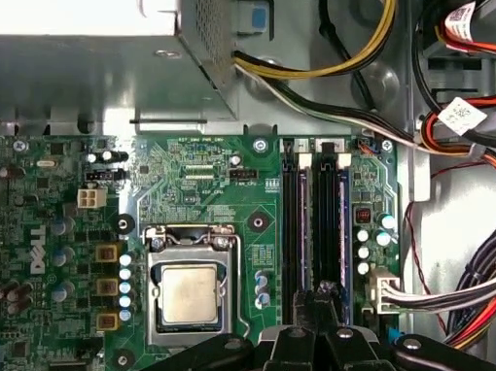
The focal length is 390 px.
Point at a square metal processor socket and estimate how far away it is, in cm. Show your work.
Pixel: (190, 298)
Edges: (187, 265), (190, 323)
Apparent span = √((190 − 187)² + (323 − 265)²) = 58 px
Actual span ≈ 3.2 cm
Depth = focal length × actual span / apparent span = 390 × 3.2 / 58 = 21.5 cm
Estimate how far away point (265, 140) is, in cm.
21.9
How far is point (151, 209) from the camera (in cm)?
21.4
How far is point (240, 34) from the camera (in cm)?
23.1
